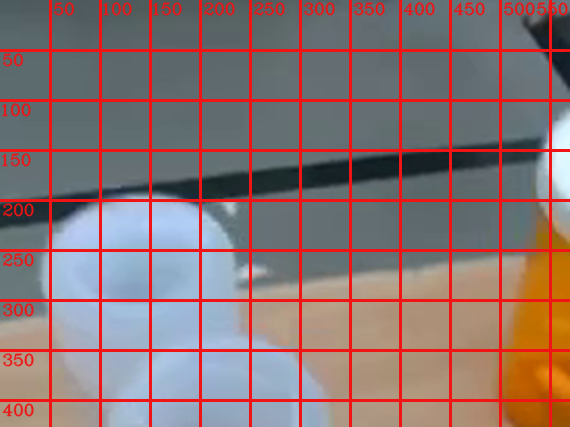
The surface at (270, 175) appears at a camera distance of 5.7 ft.
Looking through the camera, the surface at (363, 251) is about 5.2 ft away.
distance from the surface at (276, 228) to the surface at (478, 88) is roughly 2.0 ft
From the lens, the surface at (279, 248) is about 5.3 ft away.
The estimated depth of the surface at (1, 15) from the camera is 7.1 ft.
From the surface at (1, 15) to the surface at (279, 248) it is 3.2 ft.
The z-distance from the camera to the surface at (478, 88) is 6.4 ft.
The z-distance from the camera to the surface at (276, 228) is 5.4 ft.
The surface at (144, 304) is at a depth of 0.5 ft.
